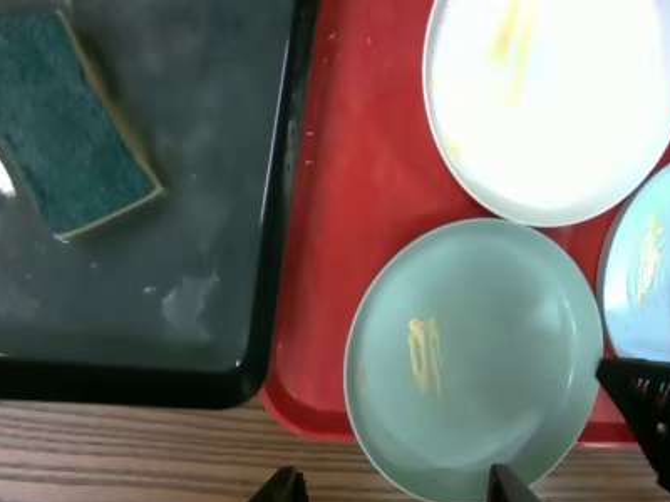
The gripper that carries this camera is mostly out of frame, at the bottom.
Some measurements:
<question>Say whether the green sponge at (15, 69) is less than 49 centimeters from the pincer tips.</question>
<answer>Yes.</answer>
